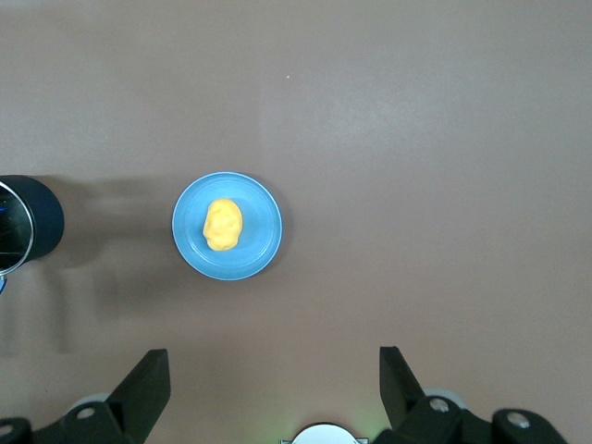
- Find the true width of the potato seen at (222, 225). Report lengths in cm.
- Approximately 6.3 centimeters.
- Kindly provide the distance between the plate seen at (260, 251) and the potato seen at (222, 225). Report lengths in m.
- Approximately 0.095 meters.
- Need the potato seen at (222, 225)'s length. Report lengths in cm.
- 9.2 centimeters or so.
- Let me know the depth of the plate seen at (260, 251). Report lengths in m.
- 0.664 meters from the camera.
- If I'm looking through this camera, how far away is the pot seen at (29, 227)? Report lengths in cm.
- 63.0 centimeters.
